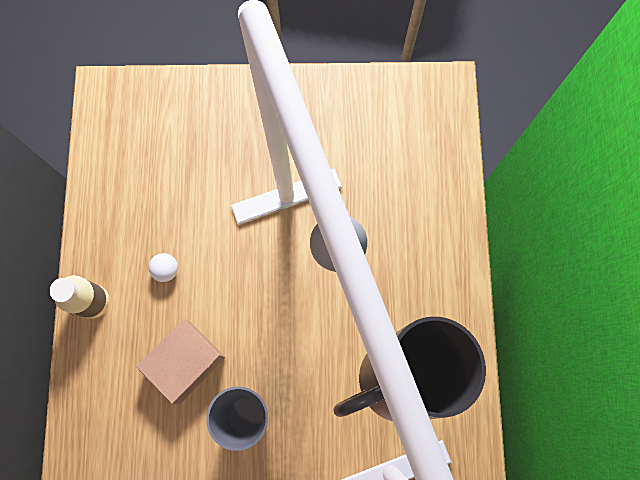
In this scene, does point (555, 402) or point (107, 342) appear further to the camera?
point (555, 402)

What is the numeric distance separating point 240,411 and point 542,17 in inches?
61.03

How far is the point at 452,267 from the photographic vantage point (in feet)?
2.981

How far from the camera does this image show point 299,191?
92.3 cm

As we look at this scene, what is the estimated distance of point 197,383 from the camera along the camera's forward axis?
85.5 cm

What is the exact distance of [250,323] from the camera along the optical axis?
35.10 inches

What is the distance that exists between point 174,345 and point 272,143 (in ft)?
1.021

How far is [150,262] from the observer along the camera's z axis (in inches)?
34.64

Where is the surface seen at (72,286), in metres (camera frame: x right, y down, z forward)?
(-0.308, 0.058, 0.794)

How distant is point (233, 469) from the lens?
2.779ft

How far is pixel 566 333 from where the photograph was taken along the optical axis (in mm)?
1072

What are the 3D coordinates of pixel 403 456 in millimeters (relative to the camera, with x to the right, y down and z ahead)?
(110, 285, 840)

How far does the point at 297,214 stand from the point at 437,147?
23.2 centimetres

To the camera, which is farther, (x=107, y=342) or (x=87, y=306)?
(x=107, y=342)

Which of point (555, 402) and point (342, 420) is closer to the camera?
point (342, 420)

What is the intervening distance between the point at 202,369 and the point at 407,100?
49.6 cm

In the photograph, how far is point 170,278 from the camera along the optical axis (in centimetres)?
88.3
